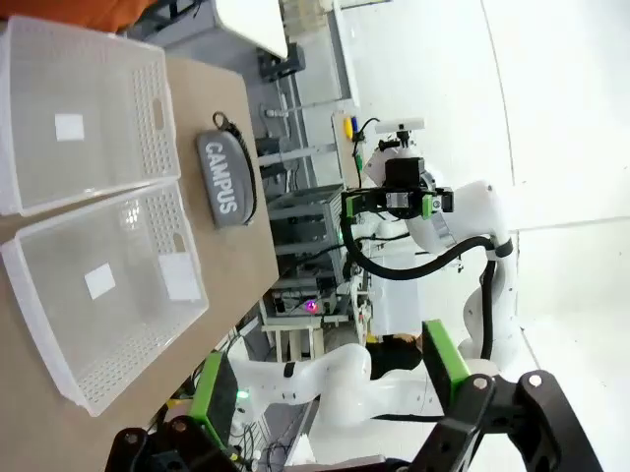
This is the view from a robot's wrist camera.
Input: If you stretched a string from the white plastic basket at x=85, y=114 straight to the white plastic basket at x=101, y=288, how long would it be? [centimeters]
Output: 24.5
